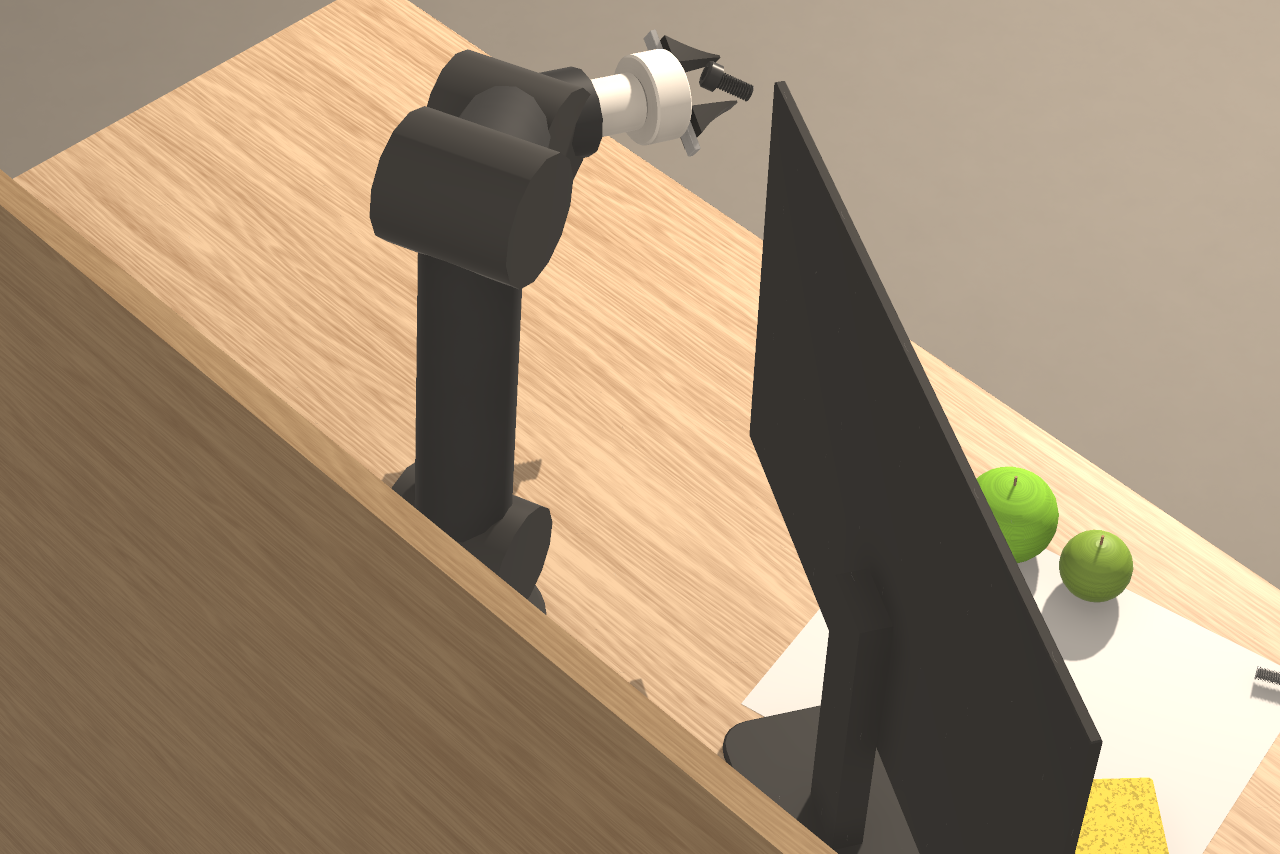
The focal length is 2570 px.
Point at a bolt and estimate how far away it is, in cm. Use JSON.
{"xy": [724, 81], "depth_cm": 226.2}
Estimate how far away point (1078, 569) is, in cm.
215.3
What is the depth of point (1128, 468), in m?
3.210
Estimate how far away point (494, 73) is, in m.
2.139
